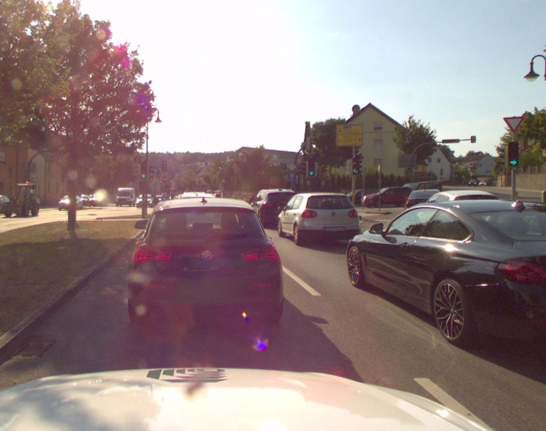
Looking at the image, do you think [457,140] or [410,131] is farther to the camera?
[410,131]

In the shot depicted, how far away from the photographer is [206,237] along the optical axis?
16.4 ft

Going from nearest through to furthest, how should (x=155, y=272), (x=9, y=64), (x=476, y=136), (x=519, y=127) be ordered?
(x=155, y=272) < (x=9, y=64) < (x=519, y=127) < (x=476, y=136)

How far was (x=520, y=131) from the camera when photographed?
28.3 meters

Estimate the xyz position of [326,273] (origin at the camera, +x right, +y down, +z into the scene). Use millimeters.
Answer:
(841, 1029, 9044)

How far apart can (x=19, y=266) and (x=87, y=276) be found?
1.84 meters

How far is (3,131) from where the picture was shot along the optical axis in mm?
7005

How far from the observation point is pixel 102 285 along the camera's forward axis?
7385 millimetres

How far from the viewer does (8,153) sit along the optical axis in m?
45.9

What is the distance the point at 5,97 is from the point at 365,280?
5.99 meters

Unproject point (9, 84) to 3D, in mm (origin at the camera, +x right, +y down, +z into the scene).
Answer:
(-4041, -1969, 6540)

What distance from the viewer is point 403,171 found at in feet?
235

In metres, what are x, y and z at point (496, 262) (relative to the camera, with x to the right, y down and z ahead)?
(1.89, 0.39, 4.73)

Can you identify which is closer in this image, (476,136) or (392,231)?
(392,231)

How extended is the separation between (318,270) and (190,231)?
4520 millimetres

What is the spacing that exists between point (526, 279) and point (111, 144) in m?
13.8

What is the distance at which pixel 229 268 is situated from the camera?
4977 mm

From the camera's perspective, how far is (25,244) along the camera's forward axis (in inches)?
473

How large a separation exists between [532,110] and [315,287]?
2612cm

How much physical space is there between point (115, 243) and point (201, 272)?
27.2 feet

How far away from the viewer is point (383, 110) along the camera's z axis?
71.7 meters

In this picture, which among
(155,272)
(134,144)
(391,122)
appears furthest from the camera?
(391,122)

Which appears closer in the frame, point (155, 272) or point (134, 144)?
point (155, 272)
